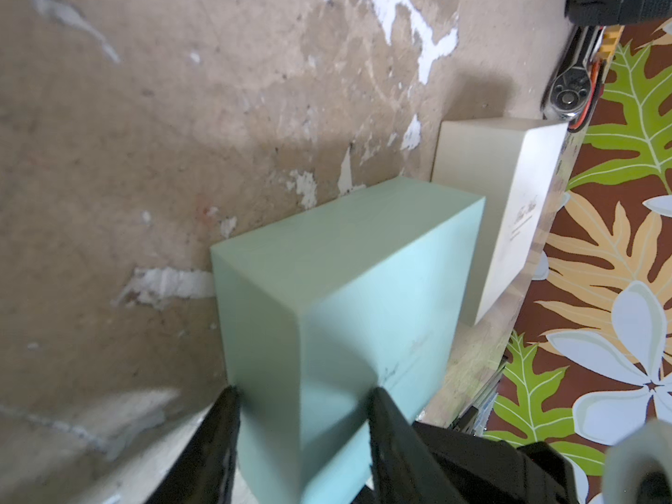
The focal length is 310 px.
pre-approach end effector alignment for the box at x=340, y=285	right: 0.7 cm, up: 4.9 cm
